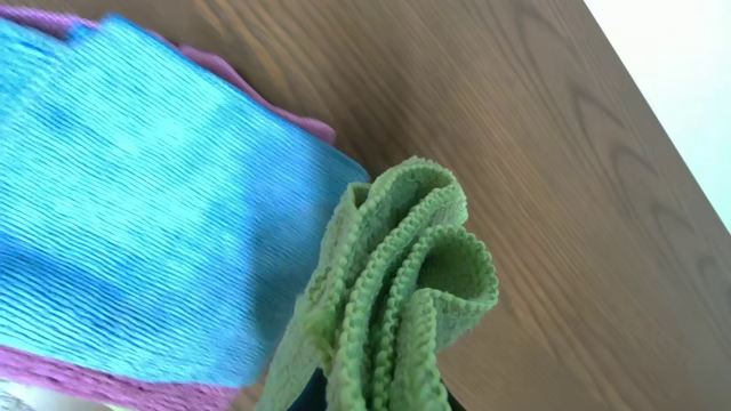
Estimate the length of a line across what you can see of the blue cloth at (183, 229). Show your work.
True size ≈ 13.5 cm
Opposite edges: (183, 57), (183, 381)
Size in pixels = 381 - 57 = 324 px
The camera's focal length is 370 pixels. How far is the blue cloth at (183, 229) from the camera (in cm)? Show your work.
Depth = focal length * true size / size in pixels = 370 * 13.5 / 324 = 15.4 cm
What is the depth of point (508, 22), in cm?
36.3
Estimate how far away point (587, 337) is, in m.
0.389
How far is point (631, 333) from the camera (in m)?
0.423
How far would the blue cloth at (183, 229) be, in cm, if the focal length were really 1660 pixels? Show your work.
Depth = focal length * true size / size in pixels = 1660 * 13.5 / 324 = 69.2 cm
